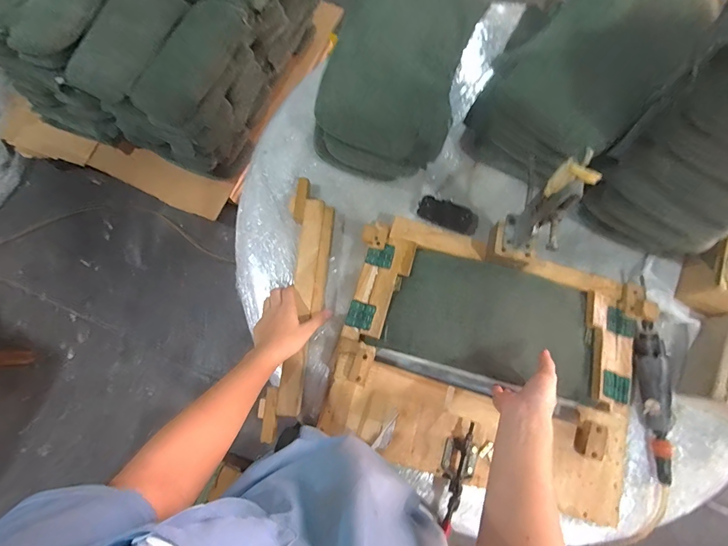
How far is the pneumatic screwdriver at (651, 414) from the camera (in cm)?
67.0
